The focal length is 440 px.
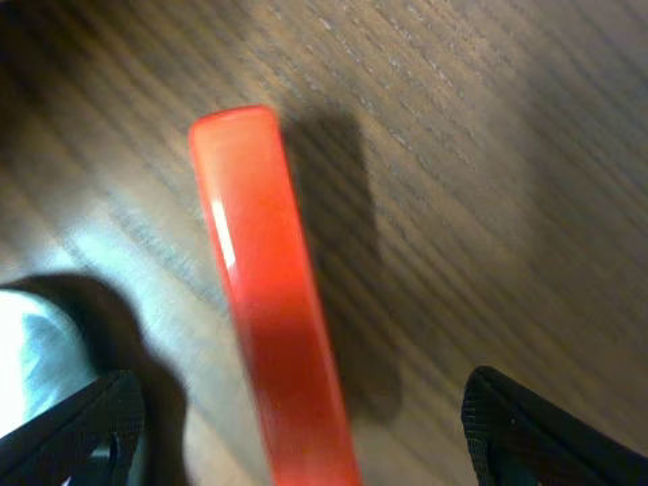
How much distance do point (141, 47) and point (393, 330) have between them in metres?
0.117

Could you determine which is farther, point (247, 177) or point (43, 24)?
point (43, 24)

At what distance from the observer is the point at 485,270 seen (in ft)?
0.460

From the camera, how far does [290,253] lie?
0.098 meters

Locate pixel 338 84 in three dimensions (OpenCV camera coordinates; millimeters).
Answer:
(4, -49, 136)

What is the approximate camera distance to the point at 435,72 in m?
0.138

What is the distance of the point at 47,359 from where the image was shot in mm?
112

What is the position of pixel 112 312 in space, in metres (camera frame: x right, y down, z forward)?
(-0.065, 0.021, 0.130)

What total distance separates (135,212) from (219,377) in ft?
0.186

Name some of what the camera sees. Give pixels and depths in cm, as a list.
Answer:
- pen (269,324): 9.9 cm

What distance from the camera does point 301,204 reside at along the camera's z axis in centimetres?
13.5

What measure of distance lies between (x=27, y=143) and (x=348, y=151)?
9.8 centimetres

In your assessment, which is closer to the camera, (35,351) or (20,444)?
(20,444)

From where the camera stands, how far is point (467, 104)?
0.139 metres

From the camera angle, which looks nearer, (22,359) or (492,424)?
(492,424)

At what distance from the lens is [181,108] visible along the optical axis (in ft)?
0.431

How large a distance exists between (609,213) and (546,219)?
0.021 m

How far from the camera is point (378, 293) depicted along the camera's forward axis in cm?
13.7
